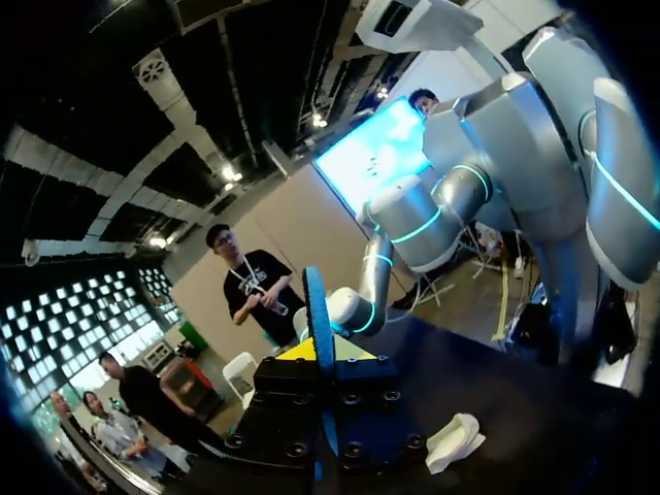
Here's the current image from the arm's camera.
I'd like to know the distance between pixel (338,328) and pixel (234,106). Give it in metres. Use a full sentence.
The actual distance between pixel (338,328) and pixel (234,106) is close to 5.45 m.
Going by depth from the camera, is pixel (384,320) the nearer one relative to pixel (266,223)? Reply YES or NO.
YES
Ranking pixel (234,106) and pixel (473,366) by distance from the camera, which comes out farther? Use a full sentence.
Of pixel (234,106) and pixel (473,366), the more distant from the viewpoint is pixel (234,106).
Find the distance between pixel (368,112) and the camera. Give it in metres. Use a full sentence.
Pixel (368,112) appears at a camera distance of 5.91 m.
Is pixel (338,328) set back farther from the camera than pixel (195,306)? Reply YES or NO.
NO
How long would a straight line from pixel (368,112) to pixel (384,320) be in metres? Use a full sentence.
The distance from pixel (368,112) to pixel (384,320) is 7.19 m.
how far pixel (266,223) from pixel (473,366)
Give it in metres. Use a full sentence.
The Euclidean distance from pixel (266,223) to pixel (473,366) measures 2.14 m.
